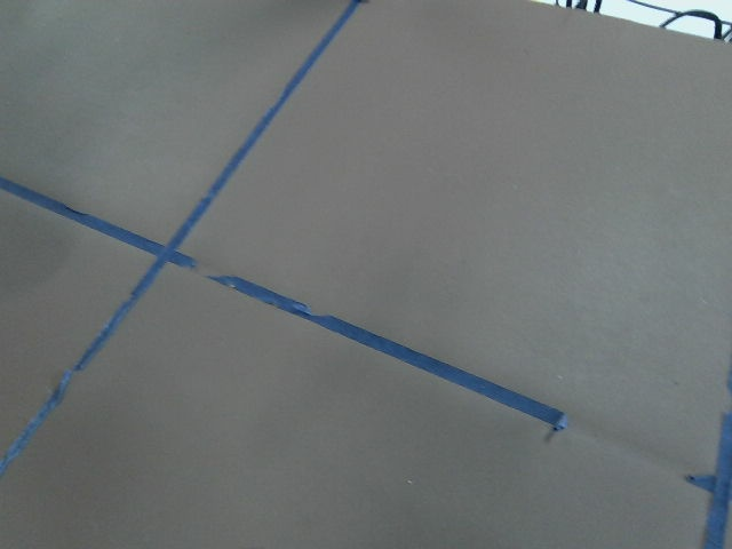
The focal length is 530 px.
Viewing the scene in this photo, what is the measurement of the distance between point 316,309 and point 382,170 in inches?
5.29

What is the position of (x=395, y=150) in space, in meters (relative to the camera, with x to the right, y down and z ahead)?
(0.023, -0.103, 0.444)

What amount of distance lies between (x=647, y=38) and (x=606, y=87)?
8.2 cm

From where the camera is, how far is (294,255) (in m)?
0.396

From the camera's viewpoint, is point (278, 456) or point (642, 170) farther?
point (642, 170)

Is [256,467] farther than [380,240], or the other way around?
[380,240]

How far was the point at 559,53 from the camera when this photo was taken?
1.609 feet

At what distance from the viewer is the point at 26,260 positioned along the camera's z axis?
41.0 cm

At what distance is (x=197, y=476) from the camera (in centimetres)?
31.8

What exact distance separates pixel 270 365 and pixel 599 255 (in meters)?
0.244

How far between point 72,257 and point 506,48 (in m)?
0.420

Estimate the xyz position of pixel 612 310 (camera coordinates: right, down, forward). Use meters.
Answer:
(0.165, 0.025, 0.357)

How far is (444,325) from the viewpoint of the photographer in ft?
1.177

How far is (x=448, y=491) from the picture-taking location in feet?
1.001

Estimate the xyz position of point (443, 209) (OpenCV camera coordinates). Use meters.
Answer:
(0.058, -0.049, 0.409)

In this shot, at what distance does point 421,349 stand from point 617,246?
0.164 metres

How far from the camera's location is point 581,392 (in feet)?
1.081

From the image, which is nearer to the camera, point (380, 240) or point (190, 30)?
point (380, 240)

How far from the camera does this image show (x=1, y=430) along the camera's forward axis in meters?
0.340

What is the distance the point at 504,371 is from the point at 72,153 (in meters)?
0.408

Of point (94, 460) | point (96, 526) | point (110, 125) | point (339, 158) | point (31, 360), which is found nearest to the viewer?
point (96, 526)

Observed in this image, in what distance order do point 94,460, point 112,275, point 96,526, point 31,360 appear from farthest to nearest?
1. point 112,275
2. point 31,360
3. point 94,460
4. point 96,526

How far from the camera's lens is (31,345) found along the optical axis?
37.1 centimetres
